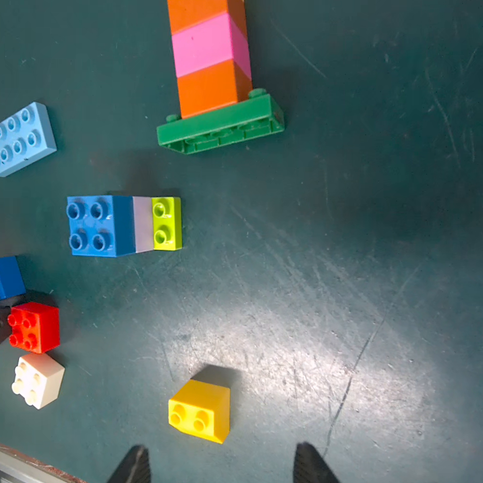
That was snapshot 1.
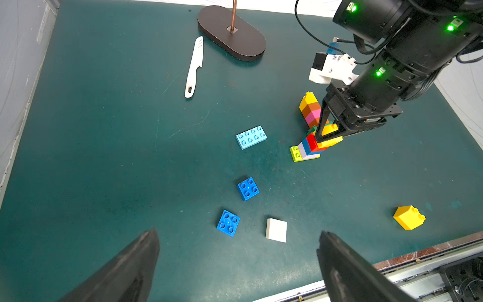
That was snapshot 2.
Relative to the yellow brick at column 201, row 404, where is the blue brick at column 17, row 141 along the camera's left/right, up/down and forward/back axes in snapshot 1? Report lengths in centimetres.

left 13.9 centimeters, up 17.0 centimeters and forward 4.1 centimeters

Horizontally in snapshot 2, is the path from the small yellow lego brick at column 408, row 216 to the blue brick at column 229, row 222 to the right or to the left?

left

